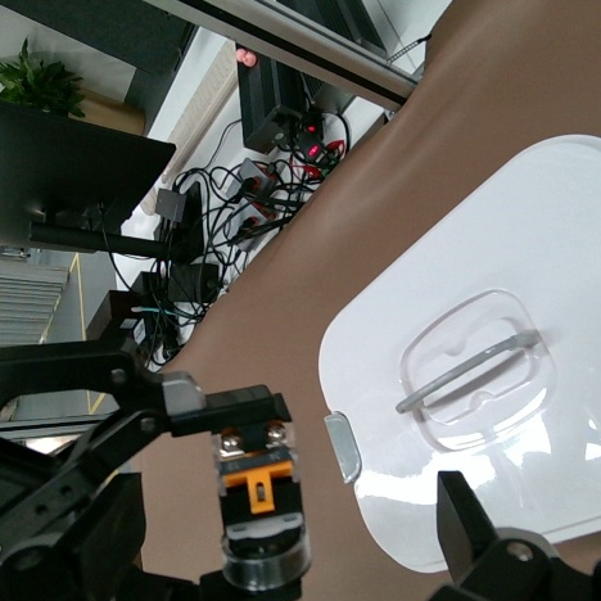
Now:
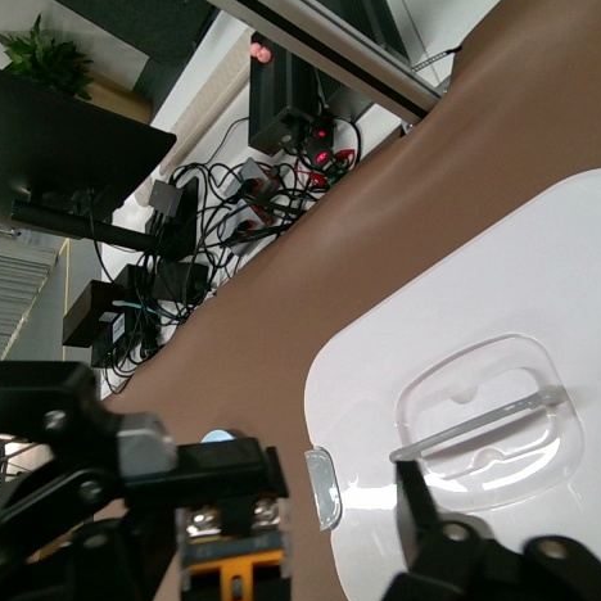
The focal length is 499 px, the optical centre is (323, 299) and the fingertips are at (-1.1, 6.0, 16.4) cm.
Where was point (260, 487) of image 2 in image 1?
[270, 416]
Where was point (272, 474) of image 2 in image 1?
[279, 406]
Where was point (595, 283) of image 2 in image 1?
[554, 237]
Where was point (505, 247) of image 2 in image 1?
[478, 214]
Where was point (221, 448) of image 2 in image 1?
[239, 393]
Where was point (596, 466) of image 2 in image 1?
[568, 393]
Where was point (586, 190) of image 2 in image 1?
[542, 157]
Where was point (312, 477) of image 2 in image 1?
[332, 438]
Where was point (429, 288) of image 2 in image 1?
[419, 258]
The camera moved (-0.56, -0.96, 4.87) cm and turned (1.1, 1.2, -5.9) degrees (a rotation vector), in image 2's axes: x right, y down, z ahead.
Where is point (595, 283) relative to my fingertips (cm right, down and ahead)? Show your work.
In image 1: (554, 237)
Lens distortion: small
Without the rotation = (554, 237) rotated by (-1.1, -1.2, 5.9) degrees = (546, 270)
Disparity in x = 546 − 595 = -49 px
Pixels from centre = 546 − 323 = 223 px
Depth = (focal length × move right − pixels from centre × move ahead) ÷ disparity = (499 × (-0.56) − 223 × 4.87) ÷ (-49) = (-279.44 − 1086.01) ÷ (-49) = -1365.45 ÷ (-49) = 27.9 cm
Right of the camera ≈ 15.3 cm
Down from the camera ≈ -1.0 cm
Offset = (right, down, depth) − fingertips = (15.3, -1.0, 27.9) − (-1.1, 6.0, 16.4) = (16.4, -7.0, 11.5) cm
Between the fingers? no
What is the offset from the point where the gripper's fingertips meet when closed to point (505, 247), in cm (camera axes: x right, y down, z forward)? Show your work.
In image 1: (478, 214)
Lens distortion: small
Without the rotation = (478, 214) rotated by (-1.1, -1.2, 5.9) degrees = (474, 240)
Disparity in x = 474 − 505 = -31 px
Pixels from centre = 474 − 323 = 151 px
Depth = (focal length × move right − pixels from centre × move ahead) ÷ disparity = (499 × (-0.56) − 151 × 4.87) ÷ (-31) = (-279.44 − 735.37) ÷ (-31) = -1014.81 ÷ (-31) = 32.7 cm
Right of the camera ≈ 12.0 cm
Down from the camera ≈ -3.5 cm
Offset = (right, down, depth) − fingertips = (12.0, -3.5, 32.7) − (-1.1, 6.0, 16.4) = (13.1, -9.5, 16.3) cm
Between the fingers? no
